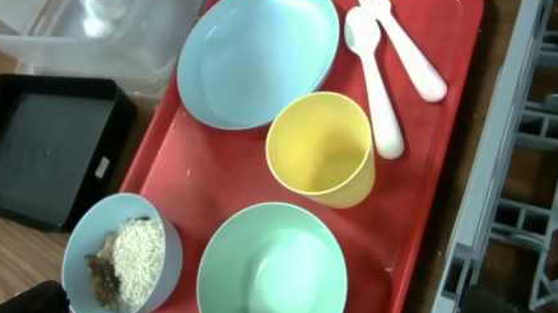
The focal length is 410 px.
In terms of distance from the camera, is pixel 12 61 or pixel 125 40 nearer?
pixel 125 40

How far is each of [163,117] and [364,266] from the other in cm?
26.8

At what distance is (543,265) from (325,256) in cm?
15.0

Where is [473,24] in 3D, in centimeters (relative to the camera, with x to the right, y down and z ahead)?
(16.7, -11.3, 35.8)

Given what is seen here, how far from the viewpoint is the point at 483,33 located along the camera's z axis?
36.8 centimetres

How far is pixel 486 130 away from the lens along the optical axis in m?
0.238

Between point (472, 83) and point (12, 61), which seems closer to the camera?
point (472, 83)

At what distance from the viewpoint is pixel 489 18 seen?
1.218 feet

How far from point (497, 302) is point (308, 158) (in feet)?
0.869

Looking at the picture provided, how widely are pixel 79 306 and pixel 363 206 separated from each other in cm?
26.8

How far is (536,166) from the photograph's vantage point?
31.3 cm

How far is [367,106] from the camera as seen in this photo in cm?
37.9

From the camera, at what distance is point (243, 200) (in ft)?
1.287

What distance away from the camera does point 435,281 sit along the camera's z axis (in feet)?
1.017

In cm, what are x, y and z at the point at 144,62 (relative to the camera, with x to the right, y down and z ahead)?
(-14.6, -10.2, 44.3)

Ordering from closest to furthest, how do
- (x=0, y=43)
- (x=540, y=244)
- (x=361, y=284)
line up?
(x=540, y=244) < (x=361, y=284) < (x=0, y=43)

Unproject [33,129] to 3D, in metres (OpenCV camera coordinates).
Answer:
(-0.337, -0.038, 0.552)

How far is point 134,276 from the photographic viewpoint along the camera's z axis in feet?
1.259

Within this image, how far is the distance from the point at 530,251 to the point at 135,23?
0.394 m

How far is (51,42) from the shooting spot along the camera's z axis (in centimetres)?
44.1

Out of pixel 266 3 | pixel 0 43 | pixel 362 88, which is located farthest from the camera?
pixel 0 43

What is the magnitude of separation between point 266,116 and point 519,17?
227 mm

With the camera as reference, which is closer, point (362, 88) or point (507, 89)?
point (507, 89)
